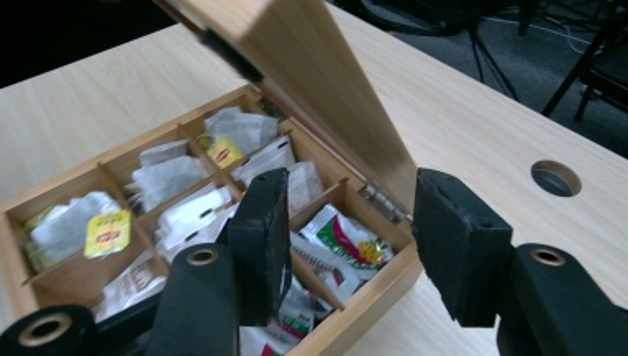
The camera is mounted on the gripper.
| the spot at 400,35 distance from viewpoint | 1701 mm |
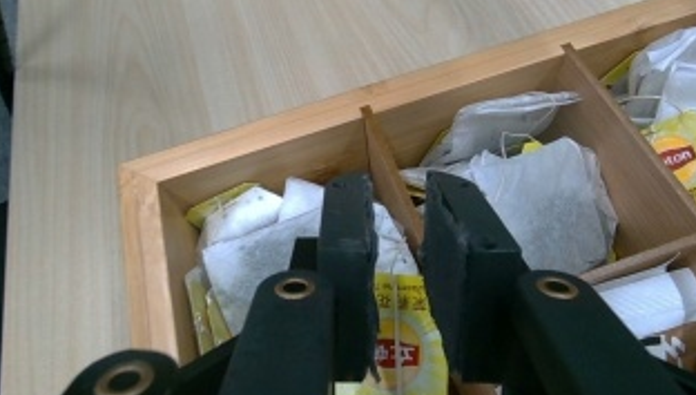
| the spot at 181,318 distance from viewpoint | 132 mm |
